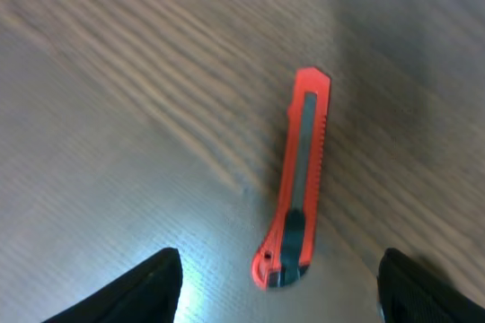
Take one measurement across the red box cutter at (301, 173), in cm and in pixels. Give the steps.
True size ≈ 14.2 cm
Endpoints: (275, 286), (325, 76)
Size in the image = √((325 - 275)² + (286 - 76)²) = 216 px
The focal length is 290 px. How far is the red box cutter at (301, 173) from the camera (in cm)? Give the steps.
Depth = focal length · true size / size in the image = 290 · 14.2 / 216 = 19.1 cm
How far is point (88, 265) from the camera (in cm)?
18.7
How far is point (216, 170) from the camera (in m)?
0.20
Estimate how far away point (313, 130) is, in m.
0.19
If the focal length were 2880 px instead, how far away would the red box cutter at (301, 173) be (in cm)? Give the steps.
Depth = focal length · true size / size in the image = 2880 · 14.2 / 216 = 189.3 cm
